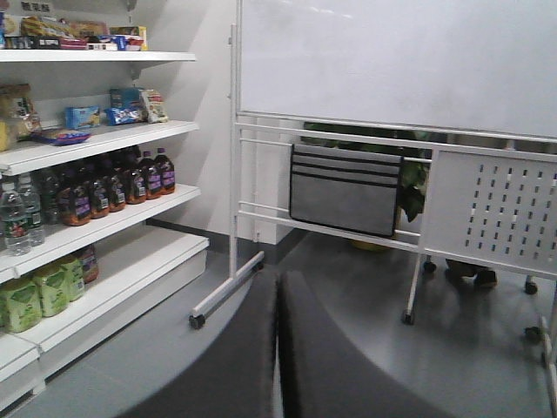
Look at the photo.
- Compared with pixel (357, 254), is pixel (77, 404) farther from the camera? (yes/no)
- no
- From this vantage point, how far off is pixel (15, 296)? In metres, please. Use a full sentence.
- The range from the camera to pixel (15, 296) is 1.33 m.
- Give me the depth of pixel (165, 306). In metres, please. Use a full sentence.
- The picture puts pixel (165, 306) at a depth of 1.84 m.
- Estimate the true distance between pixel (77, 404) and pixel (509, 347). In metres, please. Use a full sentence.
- The actual distance between pixel (77, 404) and pixel (509, 347) is close to 1.50 m.
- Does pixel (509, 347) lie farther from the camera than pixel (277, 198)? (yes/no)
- no
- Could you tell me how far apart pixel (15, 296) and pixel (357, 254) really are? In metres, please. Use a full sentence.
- Taking depth into account, pixel (15, 296) and pixel (357, 254) are 1.59 m apart.
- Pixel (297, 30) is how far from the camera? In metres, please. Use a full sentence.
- From where the picture was taken, pixel (297, 30) is about 1.45 m away.
